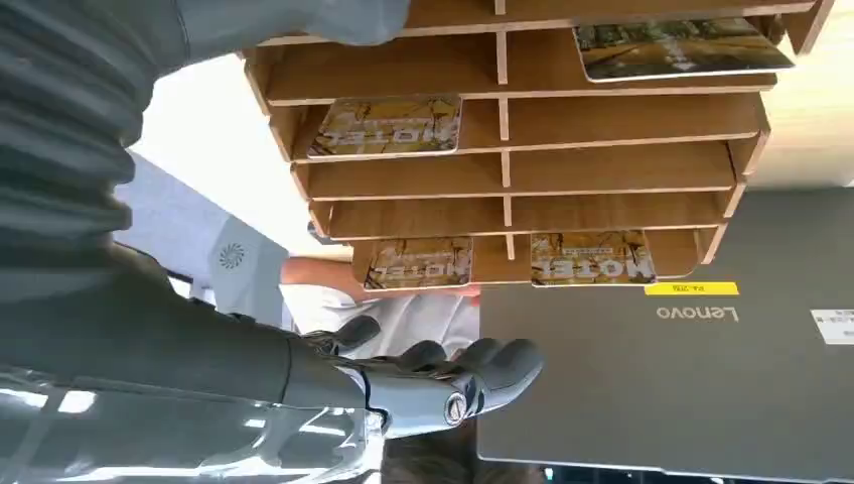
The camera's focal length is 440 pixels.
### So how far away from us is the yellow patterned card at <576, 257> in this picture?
21.5 centimeters

